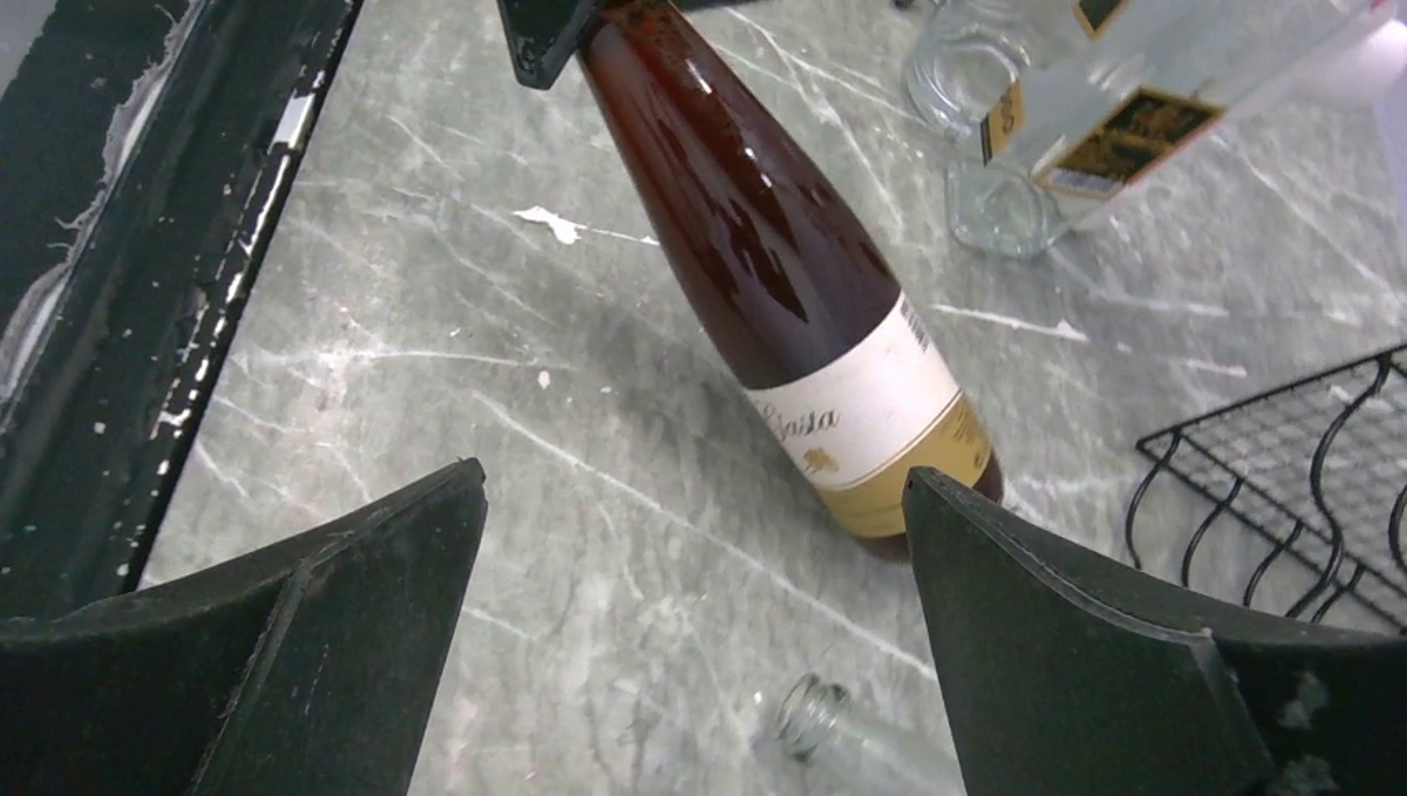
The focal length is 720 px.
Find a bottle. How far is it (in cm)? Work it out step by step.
Location: (793, 291)
Edge pixels: (699, 317), (857, 219)
Size in the image = sqrt((857 - 699)^2 + (317 - 219)^2) = 186 px
True size: about 6.7 cm
Distance = focal length * true size / size in the image = 720 * 6.7 / 186 = 25.9 cm
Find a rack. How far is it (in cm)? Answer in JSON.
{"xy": [1291, 456], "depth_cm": 42.5}
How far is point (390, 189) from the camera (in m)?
0.350
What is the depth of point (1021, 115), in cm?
35.8
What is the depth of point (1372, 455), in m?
0.441
